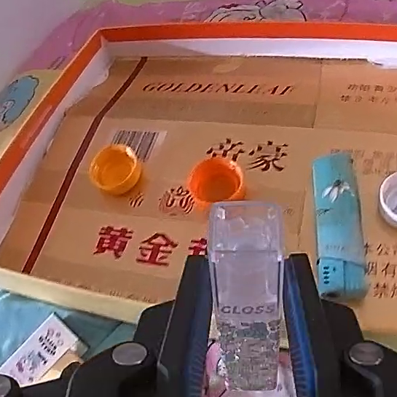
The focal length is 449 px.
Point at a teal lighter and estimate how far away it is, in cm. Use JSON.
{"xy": [336, 226], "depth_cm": 21.4}
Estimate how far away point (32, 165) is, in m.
0.279
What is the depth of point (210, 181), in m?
0.252
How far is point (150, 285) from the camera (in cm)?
21.7
